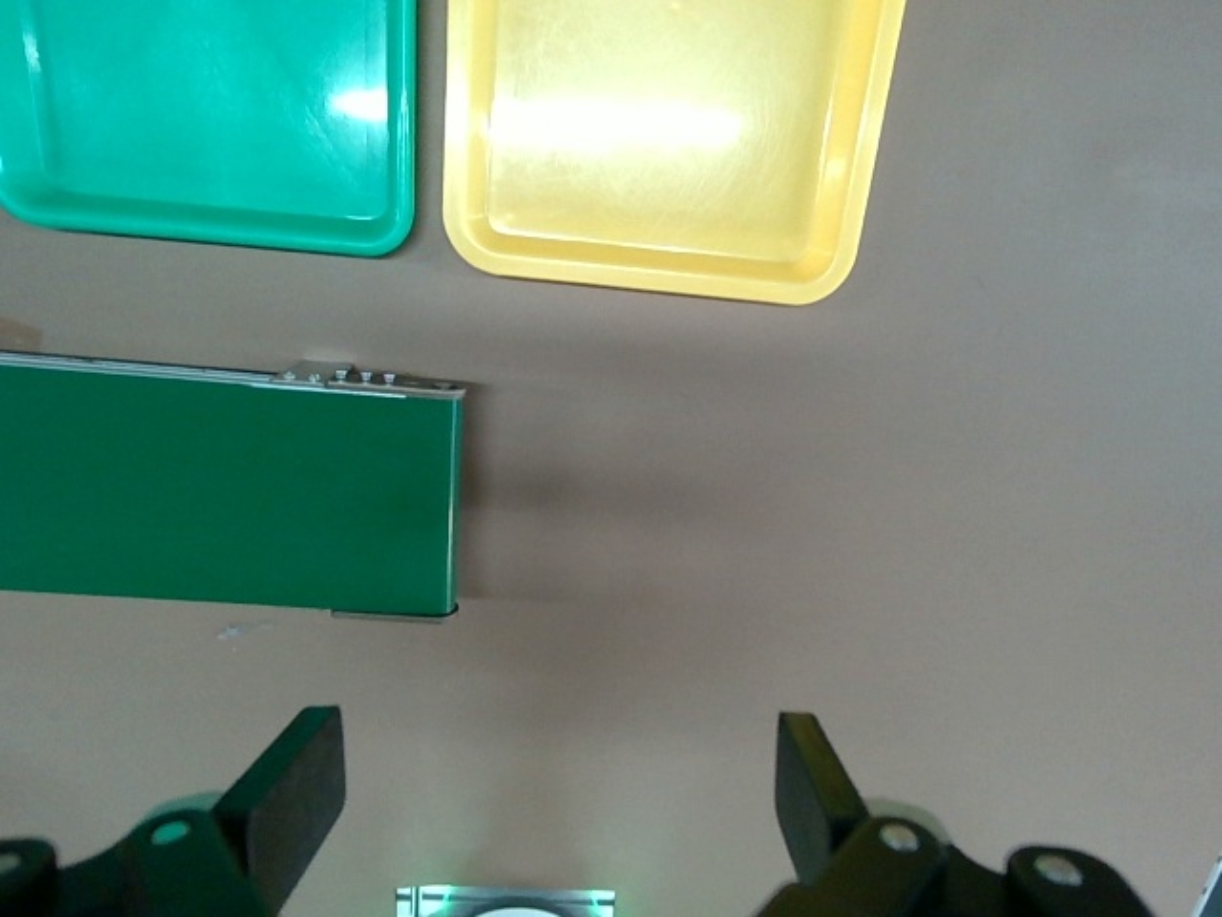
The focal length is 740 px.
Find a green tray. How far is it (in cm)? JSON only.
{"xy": [239, 123], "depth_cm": 45.7}
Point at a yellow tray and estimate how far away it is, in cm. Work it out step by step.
Pixel: (642, 144)
Endpoints: (445, 152), (875, 152)
Apparent span = 875 - 445 = 430 px
True span ≈ 26.4 cm
Distance = focal length × true span / apparent span = 740 × 26.4 / 430 = 45.4 cm
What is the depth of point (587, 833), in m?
0.649
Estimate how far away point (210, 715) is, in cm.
59.2
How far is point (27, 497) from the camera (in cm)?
45.4
